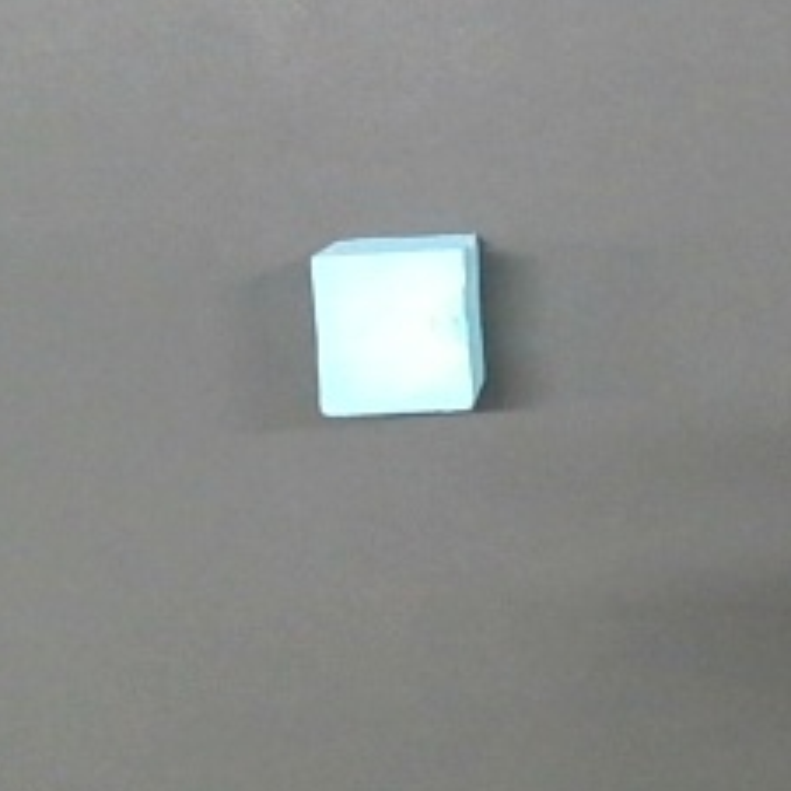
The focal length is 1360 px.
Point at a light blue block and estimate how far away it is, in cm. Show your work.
Position in the image: (397, 295)
Endpoints: (394, 241), (403, 412)
Size in the image = √((403 − 394)² + (412 − 241)²) = 171 px
Physical size ≈ 6.6 cm
Depth = focal length × physical size ÷ size in the image = 1360 × 6.6 ÷ 171 = 52.5 cm
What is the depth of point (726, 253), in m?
0.56
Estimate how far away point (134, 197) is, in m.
0.57
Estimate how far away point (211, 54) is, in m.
0.55
